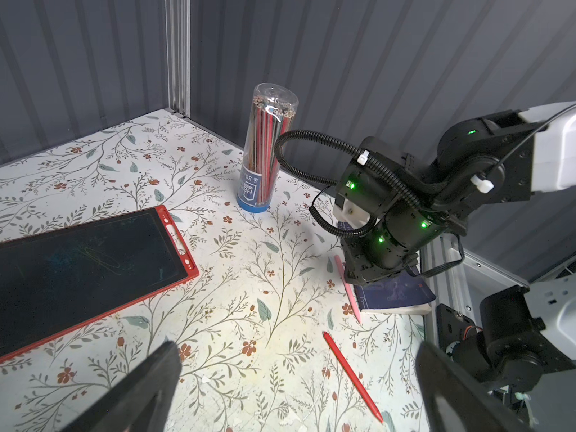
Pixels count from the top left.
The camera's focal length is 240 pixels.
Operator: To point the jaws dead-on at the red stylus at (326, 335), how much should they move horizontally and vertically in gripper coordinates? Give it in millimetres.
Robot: 43mm right; 210mm down.
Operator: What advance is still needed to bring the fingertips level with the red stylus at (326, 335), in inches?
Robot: Roughly 6.8in.
